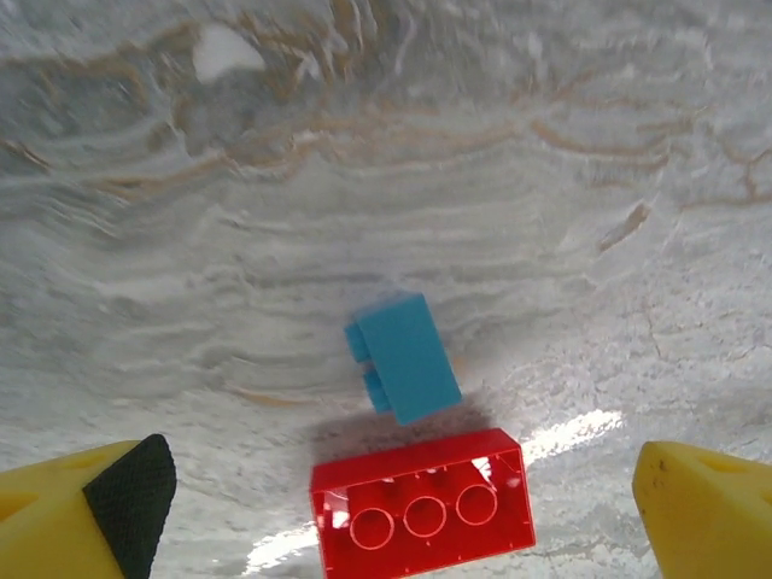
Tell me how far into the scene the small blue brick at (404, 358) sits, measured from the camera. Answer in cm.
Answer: 12.8 cm
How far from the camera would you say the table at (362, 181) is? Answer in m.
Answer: 0.157 m
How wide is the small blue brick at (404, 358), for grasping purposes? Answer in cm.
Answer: 2.5 cm
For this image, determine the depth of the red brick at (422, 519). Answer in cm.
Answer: 14.2 cm
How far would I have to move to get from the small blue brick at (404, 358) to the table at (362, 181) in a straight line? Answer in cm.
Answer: 6.3 cm
